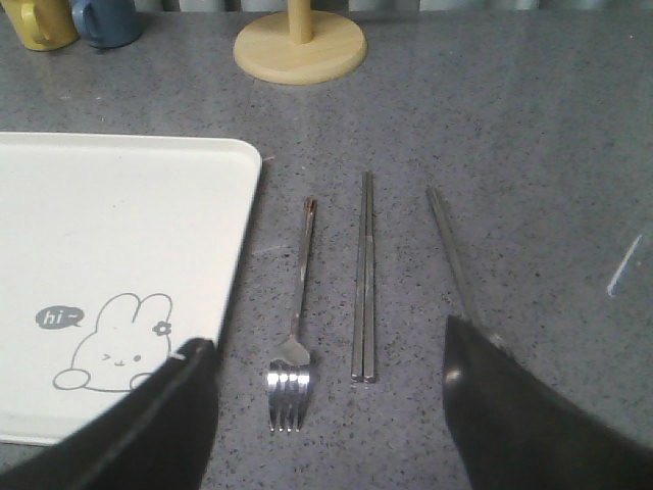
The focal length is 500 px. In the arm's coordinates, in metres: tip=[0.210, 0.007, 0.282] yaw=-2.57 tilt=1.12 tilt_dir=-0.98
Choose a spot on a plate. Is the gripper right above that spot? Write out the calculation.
Plate: pixel (123, 227)
Where the gripper would land: below the picture
Error right in the picture ≈ -0.167 m
Error up in the picture ≈ 0.216 m
Picture right, in the arm's axes = (cos(yaw), sin(yaw)) = (cos(-2.57), sin(-2.57)) = (-0.841, -0.541)
Picture up, in the arm's axes = (-sin(yaw), cos(yaw)) = (0.541, -0.841)
Move = error right × picture right + error up × picture up = -0.167 × (-0.841, -0.541) + 0.216 × (0.541, -0.841) = (0.257, -0.091) m
Target = tip + move = (0.210, 0.007) + (0.257, -0.091) = (0.467, -0.084) m
Distance to move = √(0.257² + (-0.091)²) = 0.273 m
Lined up (within 0.02 m)? 0.273 ≥ 0.02, so no
